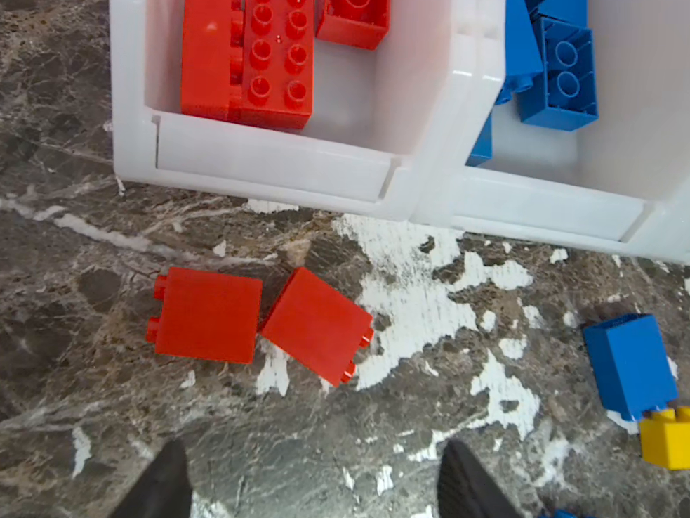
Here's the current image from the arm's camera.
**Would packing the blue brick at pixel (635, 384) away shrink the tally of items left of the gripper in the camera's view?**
no

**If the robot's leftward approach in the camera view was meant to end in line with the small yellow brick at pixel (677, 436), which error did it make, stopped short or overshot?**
overshot

